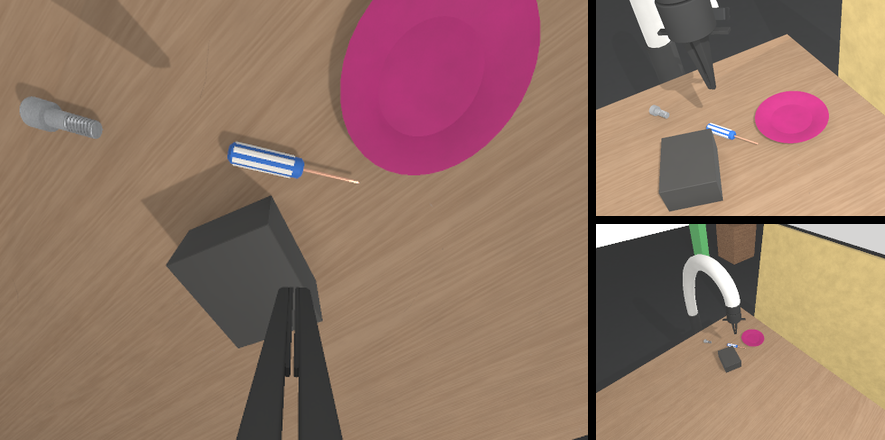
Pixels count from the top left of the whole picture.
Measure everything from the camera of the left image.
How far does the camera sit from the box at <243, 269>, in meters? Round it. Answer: The box at <243, 269> sits about 0.23 meters away.
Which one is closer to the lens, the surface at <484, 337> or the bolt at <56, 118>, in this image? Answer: It looks like the bolt at <56, 118> is nearer.
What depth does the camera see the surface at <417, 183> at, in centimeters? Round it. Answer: About 26 centimeters.
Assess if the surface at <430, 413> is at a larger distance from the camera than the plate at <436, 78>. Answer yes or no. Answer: yes
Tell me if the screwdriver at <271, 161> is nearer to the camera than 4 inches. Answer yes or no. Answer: no
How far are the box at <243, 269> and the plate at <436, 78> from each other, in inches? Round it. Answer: Somewhere around 9 inches.
